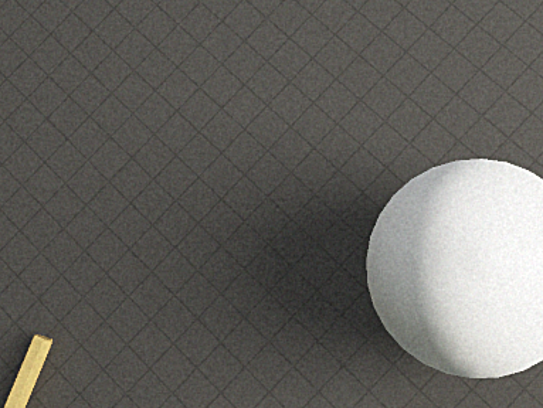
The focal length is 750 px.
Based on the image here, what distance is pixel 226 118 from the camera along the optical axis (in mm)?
259

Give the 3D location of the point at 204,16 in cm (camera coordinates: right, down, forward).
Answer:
(-2.3, -6.6, 26.8)

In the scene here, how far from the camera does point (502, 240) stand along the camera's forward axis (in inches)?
6.91

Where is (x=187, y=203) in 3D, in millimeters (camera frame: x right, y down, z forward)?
(-28, 0, 256)

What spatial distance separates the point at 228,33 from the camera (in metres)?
0.265

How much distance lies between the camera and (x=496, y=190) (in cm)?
18.3

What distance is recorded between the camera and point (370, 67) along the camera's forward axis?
0.829 feet

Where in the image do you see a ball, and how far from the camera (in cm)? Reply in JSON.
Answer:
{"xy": [478, 268], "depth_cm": 17.5}

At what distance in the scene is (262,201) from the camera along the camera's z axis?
0.824 feet

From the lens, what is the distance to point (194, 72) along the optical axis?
265 millimetres

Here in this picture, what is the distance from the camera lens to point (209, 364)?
0.245 metres
